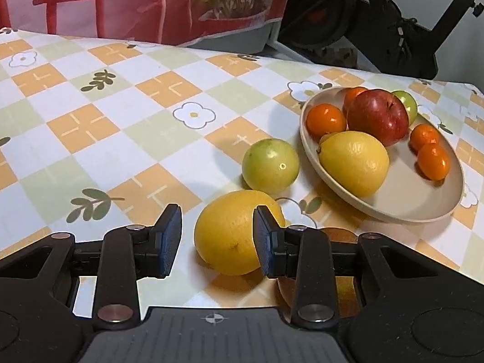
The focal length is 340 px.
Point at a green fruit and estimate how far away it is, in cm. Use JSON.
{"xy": [271, 165], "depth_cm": 26.8}
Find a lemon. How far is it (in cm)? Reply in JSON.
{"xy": [223, 228], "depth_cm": 20.2}
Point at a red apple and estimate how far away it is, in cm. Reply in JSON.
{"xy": [377, 113], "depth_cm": 30.5}
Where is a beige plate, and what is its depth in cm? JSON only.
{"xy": [405, 197], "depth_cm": 29.9}
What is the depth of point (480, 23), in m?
1.046
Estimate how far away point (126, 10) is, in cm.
82.9
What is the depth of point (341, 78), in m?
0.468
